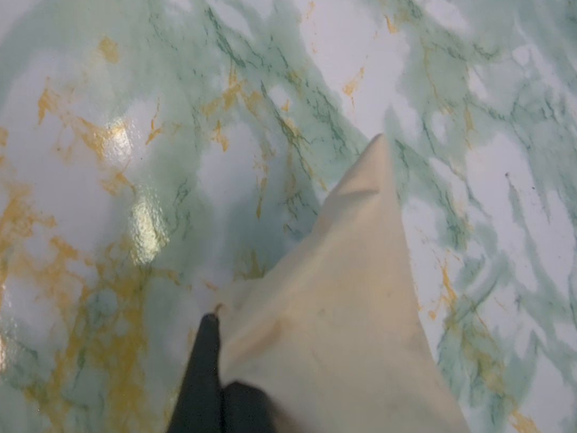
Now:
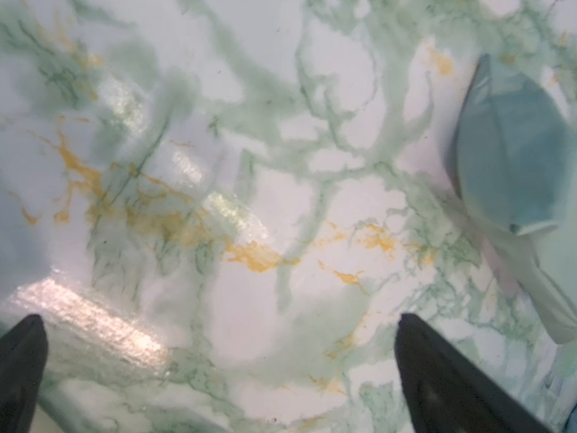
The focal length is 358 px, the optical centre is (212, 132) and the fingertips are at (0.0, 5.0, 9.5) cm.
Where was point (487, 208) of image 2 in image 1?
out of view
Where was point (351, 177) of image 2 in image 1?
out of view
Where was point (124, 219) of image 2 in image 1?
[460, 339]
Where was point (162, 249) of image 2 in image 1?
[475, 380]
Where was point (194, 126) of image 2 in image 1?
[507, 295]
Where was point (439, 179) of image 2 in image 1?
out of view
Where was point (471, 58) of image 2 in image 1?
out of view
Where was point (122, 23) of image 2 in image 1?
[486, 214]
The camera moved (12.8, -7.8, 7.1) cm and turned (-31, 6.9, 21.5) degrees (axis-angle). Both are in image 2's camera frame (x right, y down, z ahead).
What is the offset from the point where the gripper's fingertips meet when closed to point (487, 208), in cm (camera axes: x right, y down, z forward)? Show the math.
Same point in image 1: out of view, so can't triangulate
Estimated depth ~ 15.5 cm
Right of the camera ~ 11.9 cm
Down from the camera ~ 3.1 cm
Offset = (right, down, depth) - fingertips = (11.9, 3.1, 15.5) - (0.0, 5.0, 9.5) = (11.9, -1.9, 6.0) cm
Would the fingertips close on that exact spot? no
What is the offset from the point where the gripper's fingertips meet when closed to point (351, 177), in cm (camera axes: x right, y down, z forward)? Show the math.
Same point in image 1: out of view, so can't triangulate
Estimated depth ~ 15.7 cm
Right of the camera = (x - centre x) * depth / focal length = (351 - 212) * 15.7 / 358 = 6.1 cm
Down from the camera = (y - centre y) * depth / focal length = (177 - 132) * 15.7 / 358 = 2.0 cm
Offset = (right, down, depth) - fingertips = (6.1, 2.0, 15.7) - (0.0, 5.0, 9.5) = (6.1, -3.0, 6.2) cm
Would the fingertips close on that exact spot? no
